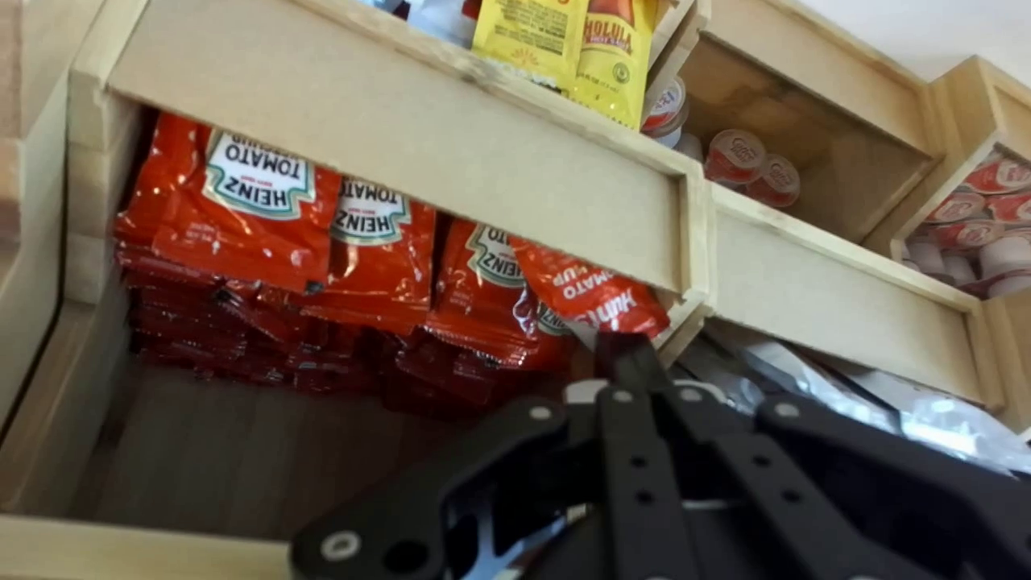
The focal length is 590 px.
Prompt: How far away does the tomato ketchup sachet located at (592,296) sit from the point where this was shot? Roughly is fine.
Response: 17 centimetres.

